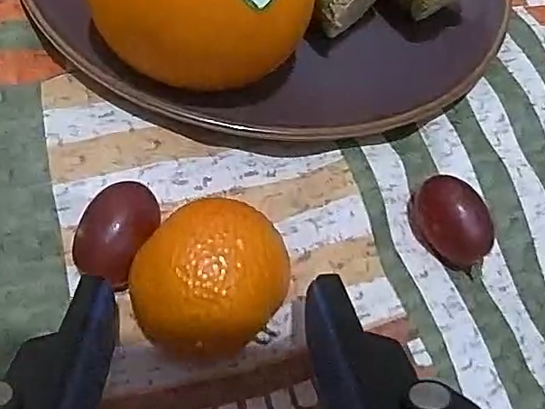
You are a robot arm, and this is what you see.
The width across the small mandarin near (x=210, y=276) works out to 0.032 metres.
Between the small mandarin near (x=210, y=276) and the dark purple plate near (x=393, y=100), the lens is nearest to the small mandarin.
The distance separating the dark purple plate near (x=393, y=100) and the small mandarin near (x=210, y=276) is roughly 0.087 metres.
